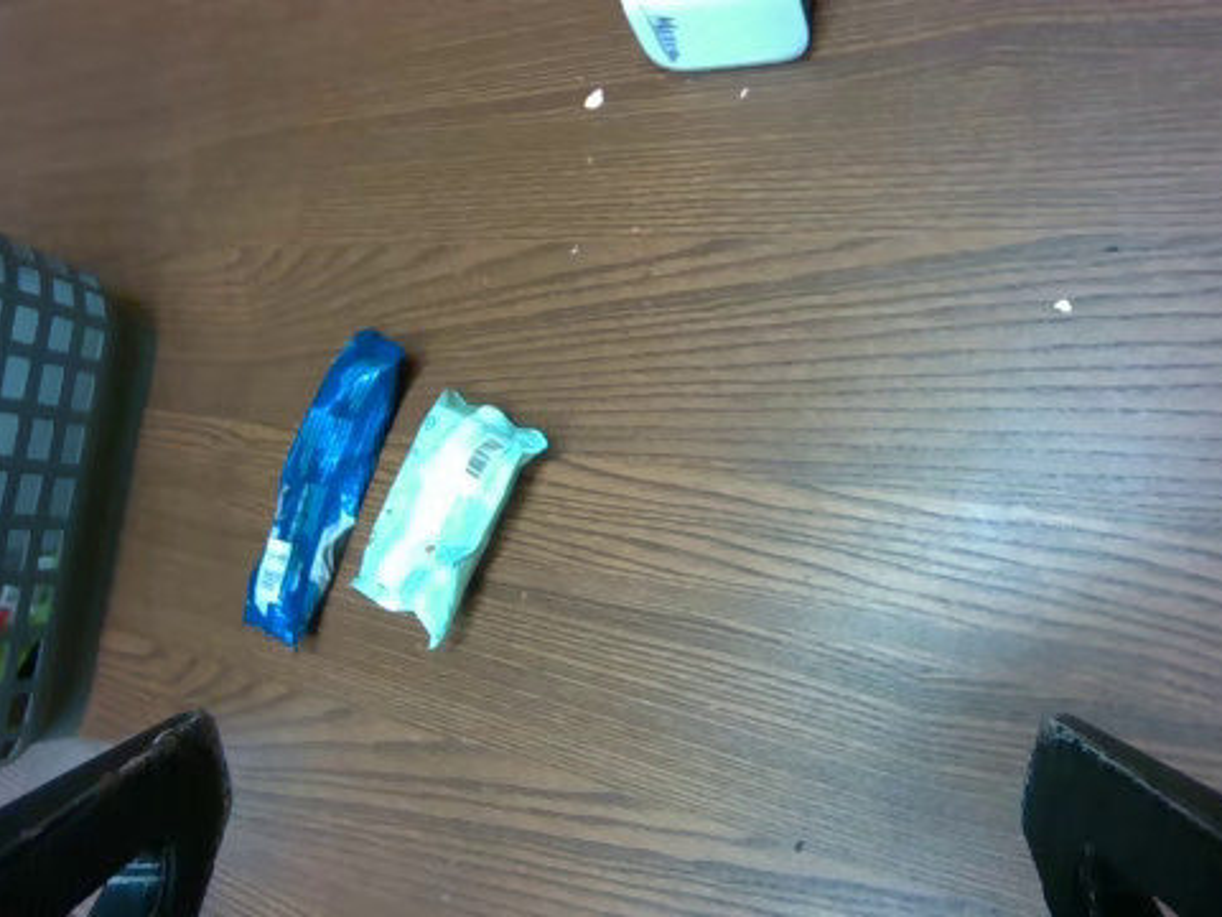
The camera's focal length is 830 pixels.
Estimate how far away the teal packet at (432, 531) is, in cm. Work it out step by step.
Physical size ≈ 12.3 cm
Endpoints: (391, 609), (498, 409)
Apparent size = sqrt((498 - 391)^2 + (609 - 409)^2) = 227 px
Distance from the camera = focal length * physical size / apparent size = 830 * 12.3 / 227 = 45.0 cm
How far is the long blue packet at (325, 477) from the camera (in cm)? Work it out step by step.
Physical size ≈ 19.0 cm
Endpoints: (271, 633), (376, 332)
Apparent size = sqrt((376 - 271)^2 + (633 - 332)^2) = 319 px
Distance from the camera = focal length * physical size / apparent size = 830 * 19.0 / 319 = 49.4 cm
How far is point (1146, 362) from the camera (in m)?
0.335
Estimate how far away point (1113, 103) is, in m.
0.354
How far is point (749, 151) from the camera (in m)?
0.427
